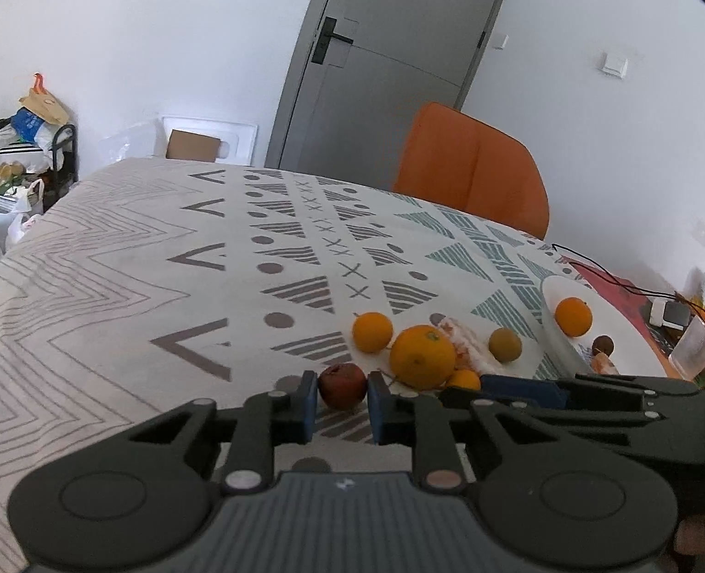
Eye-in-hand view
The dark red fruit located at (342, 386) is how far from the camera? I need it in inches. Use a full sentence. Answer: In camera coordinates, the dark red fruit located at (342, 386) has a depth of 5.6in.
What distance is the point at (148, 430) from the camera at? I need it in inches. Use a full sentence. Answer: The point at (148, 430) lies at roughly 2.9in from the camera.
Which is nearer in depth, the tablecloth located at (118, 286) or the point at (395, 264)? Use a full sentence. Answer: Of the tablecloth located at (118, 286) and the point at (395, 264), the camera is closer to the tablecloth located at (118, 286).
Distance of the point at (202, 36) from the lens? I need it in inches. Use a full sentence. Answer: The point at (202, 36) appears at a camera distance of 42.9in.
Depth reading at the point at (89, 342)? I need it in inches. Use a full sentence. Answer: By my estimate, the point at (89, 342) is 5.6in from the camera.
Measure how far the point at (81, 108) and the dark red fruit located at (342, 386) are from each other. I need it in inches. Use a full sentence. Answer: A straight line from the point at (81, 108) to the dark red fruit located at (342, 386) would be 71.8in long.
